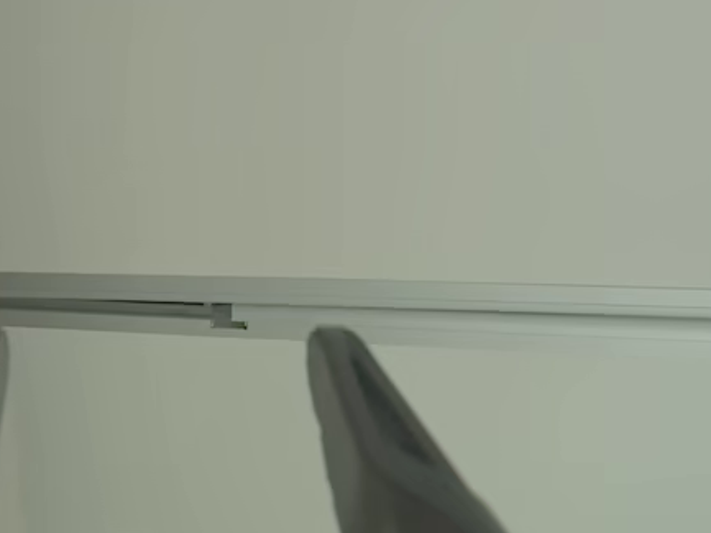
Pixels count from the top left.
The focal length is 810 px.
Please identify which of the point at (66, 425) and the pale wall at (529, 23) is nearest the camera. the pale wall at (529, 23)
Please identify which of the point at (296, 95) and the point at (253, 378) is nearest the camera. the point at (296, 95)
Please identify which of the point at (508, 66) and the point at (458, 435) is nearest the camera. the point at (508, 66)
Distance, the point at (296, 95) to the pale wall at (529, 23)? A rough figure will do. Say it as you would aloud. nineteen centimetres
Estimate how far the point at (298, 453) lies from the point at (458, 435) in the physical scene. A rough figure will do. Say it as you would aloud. sixteen centimetres
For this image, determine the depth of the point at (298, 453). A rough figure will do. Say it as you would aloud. eighty-two centimetres
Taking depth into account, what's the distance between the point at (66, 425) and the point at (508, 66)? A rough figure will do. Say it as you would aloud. fifty-three centimetres
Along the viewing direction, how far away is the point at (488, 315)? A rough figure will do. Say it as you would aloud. seventy-eight centimetres
